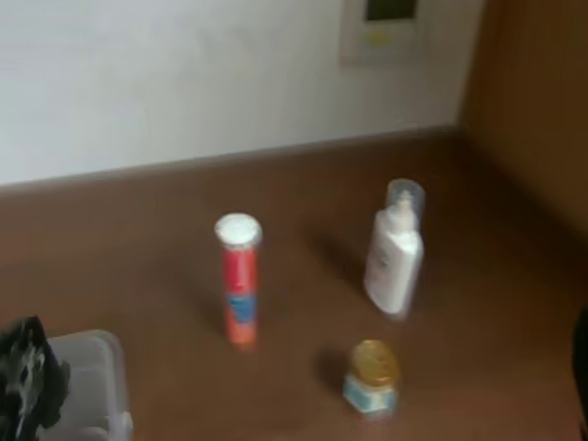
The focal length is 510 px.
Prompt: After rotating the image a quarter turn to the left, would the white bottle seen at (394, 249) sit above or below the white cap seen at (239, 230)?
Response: above

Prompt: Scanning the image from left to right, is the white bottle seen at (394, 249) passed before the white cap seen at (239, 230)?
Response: no

